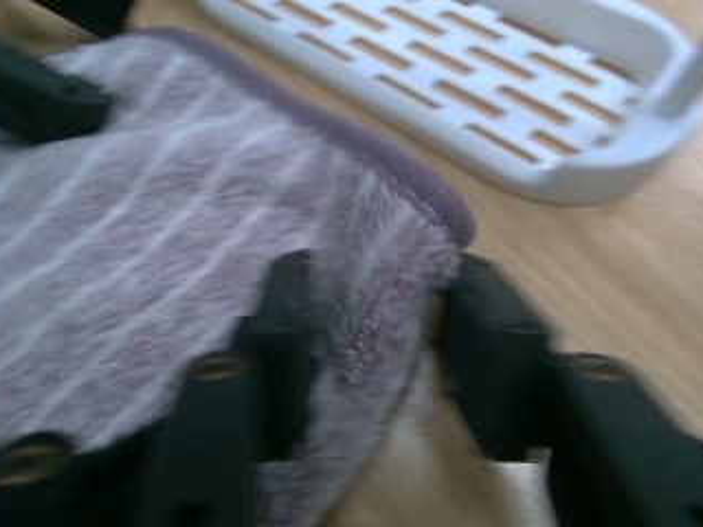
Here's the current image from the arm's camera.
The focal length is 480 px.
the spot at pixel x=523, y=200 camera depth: 0.125 meters.
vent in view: NO.
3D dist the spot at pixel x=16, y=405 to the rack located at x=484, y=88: 0.136 meters.
